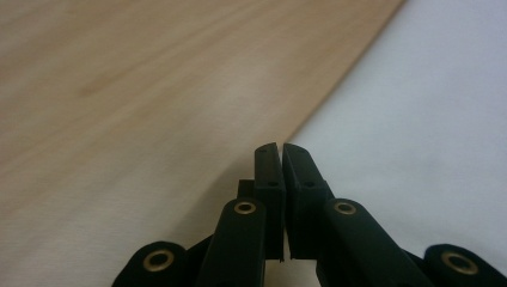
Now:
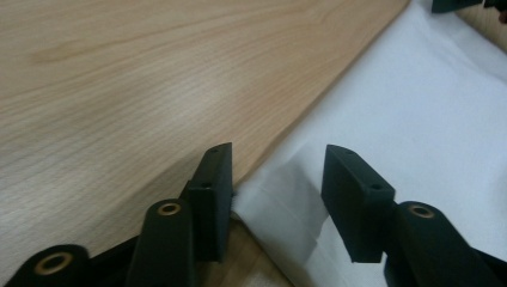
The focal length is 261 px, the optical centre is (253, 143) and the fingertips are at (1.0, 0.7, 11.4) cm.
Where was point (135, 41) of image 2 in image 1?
[157, 57]
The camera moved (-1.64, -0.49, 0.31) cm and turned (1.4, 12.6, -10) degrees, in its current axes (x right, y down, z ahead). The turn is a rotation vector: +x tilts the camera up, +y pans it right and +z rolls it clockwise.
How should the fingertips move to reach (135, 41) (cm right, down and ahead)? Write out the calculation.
Same point in image 1: (157, 57)
Lens distortion: small
Without the rotation = (157, 57) rotated by (-1.4, -12.6, 10) degrees = (105, 33)
Shift in x = 105 − 135 = -30 px
Pixels from centre = 105 − 253 = -148 px
Depth = (focal length × move right − pixels from centre × move ahead) ÷ shift = (261 × (-1.64) − (-148) × 0.31) ÷ (-30) = (-428.04 − (-45.88)) ÷ (-30) = -382.16 ÷ (-30) = 12.7 cm
Right of the camera = (x − centre x) × depth ÷ focal length = (135 − 253) × 12.7 ÷ 261 = -5.7 cm
Down from the camera = (y − centre y) × depth ÷ focal length = (41 − 143) × 12.7 ÷ 261 = -5.0 cm
From the fingertips = (right, down, depth) − fingertips = (-5.7, -5.0, 12.7) − (1.0, 0.7, 11.4) = (-6.7, -5.7, 1.3) cm
Between the fingers? no
